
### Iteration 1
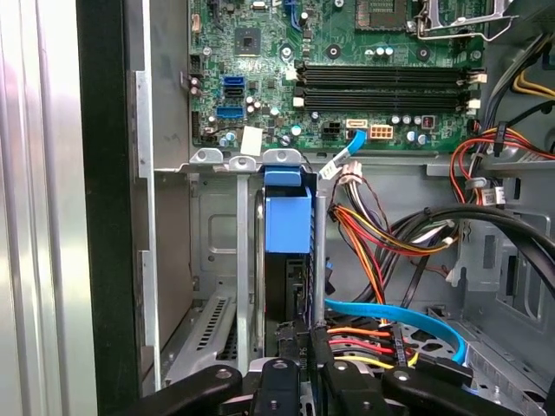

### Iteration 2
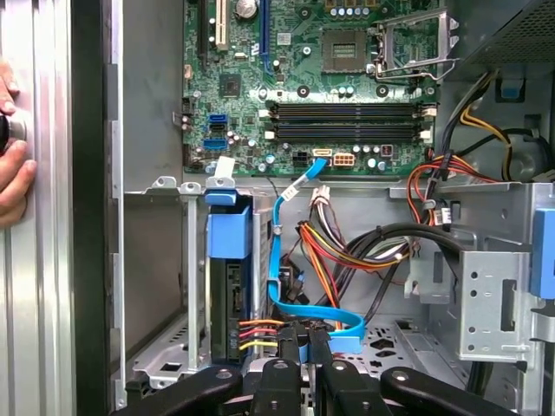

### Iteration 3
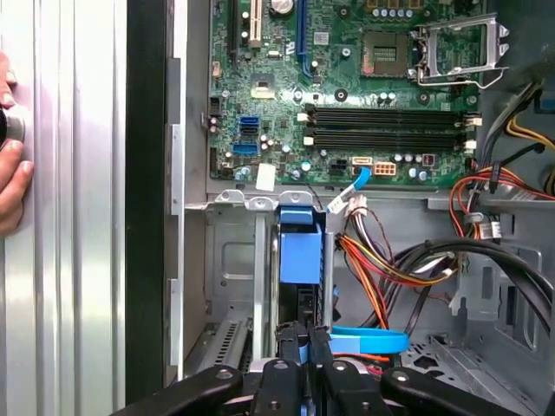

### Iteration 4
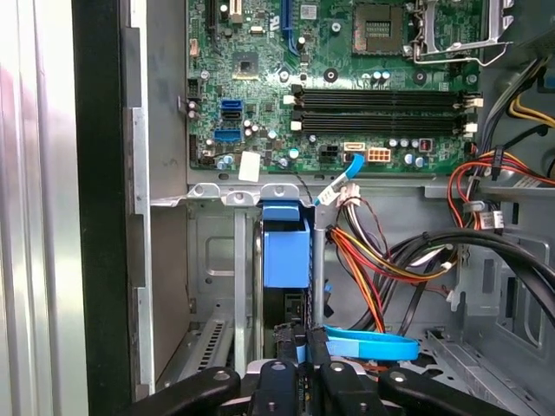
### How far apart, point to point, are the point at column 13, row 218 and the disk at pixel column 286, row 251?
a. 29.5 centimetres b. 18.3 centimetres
a

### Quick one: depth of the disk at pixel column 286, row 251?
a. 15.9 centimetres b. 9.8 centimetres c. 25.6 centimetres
a

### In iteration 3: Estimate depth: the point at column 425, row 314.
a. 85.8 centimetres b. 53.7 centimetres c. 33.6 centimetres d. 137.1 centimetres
c

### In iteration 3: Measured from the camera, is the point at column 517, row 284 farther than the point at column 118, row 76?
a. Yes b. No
b

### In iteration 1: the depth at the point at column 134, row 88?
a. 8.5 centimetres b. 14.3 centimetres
b

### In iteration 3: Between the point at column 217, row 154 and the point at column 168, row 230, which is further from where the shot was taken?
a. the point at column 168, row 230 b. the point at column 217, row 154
b

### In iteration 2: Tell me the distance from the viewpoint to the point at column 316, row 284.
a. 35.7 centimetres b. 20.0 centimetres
a

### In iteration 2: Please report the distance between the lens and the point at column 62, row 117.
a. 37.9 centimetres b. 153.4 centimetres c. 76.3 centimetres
a

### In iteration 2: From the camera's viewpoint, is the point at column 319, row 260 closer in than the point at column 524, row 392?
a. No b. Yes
a

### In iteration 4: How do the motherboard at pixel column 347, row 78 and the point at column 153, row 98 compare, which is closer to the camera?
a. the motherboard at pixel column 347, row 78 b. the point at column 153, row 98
b

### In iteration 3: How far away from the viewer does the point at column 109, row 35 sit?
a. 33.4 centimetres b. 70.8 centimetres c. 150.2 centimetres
a

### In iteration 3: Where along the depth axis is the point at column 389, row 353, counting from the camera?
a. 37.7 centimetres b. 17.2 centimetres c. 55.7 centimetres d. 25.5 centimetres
b

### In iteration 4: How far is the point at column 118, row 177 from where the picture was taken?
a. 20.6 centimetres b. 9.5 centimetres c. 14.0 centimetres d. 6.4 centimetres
c

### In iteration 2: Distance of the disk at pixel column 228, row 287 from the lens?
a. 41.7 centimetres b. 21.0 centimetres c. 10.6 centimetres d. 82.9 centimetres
b

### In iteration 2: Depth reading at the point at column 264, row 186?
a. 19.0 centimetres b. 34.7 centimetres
b

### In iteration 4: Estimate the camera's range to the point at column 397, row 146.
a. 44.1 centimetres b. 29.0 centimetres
b

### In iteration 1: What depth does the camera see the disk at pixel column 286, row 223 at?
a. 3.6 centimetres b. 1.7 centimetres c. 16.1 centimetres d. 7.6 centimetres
c

